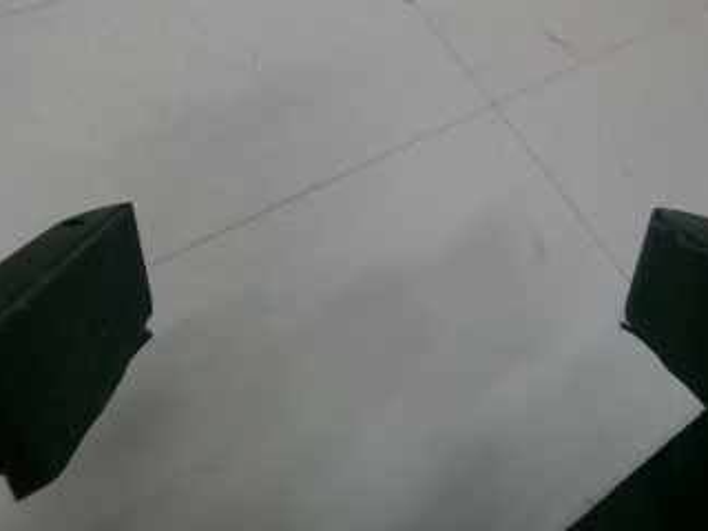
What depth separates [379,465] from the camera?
0.370ft

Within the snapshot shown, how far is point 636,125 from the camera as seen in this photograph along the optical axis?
16.2cm

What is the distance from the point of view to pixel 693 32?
0.181 meters

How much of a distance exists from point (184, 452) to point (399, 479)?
5.0cm

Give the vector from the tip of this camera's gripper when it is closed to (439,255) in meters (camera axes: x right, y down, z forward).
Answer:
(0.018, 0.002, 0.027)

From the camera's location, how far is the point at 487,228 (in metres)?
0.139

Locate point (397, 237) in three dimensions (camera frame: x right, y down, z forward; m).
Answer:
(0.012, -0.008, 0.134)

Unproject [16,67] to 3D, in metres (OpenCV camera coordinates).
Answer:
(-0.096, -0.056, 0.136)

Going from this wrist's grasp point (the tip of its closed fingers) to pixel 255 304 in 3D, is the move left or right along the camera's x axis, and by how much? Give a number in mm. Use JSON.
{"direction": "left", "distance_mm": 31}

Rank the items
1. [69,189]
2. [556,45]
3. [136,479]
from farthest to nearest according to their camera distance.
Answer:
[556,45]
[69,189]
[136,479]

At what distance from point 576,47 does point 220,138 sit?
0.423 ft

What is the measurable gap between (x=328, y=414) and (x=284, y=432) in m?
0.011

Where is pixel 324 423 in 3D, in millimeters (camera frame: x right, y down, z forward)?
(-7, 38, 114)

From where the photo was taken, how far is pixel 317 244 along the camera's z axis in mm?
130

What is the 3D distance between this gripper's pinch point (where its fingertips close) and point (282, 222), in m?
0.035

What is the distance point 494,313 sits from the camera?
13.1 cm

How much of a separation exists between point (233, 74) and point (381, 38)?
5.0 cm

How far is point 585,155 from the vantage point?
6.07 inches

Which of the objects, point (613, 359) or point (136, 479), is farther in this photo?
point (613, 359)

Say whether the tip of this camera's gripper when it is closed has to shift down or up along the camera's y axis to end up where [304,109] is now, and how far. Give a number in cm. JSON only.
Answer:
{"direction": "up", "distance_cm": 4.2}

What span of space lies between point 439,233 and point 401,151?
28mm

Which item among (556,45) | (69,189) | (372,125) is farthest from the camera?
(556,45)

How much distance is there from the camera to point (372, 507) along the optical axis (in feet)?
0.358

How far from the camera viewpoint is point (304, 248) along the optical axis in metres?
0.129

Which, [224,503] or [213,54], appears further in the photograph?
[213,54]

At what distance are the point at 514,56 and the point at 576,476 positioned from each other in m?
0.133

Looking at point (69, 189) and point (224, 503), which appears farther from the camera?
point (69, 189)
